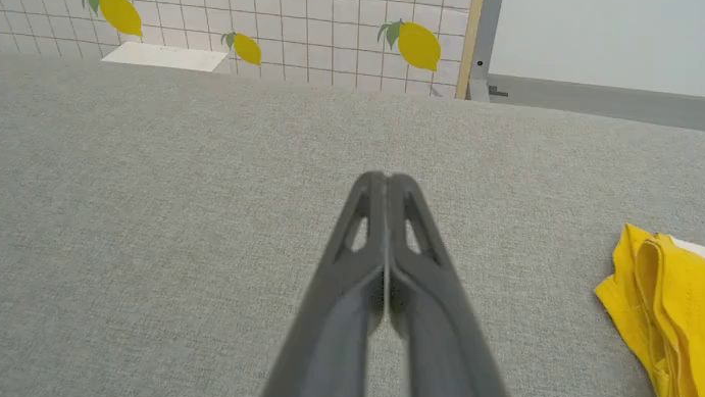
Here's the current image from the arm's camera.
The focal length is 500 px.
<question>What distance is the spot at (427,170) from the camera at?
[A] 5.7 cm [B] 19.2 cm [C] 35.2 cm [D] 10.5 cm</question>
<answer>[C] 35.2 cm</answer>
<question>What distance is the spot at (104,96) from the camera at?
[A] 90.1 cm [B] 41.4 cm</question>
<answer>[B] 41.4 cm</answer>
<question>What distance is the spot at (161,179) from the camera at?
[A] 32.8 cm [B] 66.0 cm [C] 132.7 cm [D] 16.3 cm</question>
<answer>[A] 32.8 cm</answer>
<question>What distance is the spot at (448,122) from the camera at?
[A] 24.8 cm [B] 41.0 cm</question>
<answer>[B] 41.0 cm</answer>
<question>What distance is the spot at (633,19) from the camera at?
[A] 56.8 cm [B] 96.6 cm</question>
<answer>[B] 96.6 cm</answer>
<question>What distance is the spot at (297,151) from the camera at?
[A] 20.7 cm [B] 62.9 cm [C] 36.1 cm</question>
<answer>[C] 36.1 cm</answer>
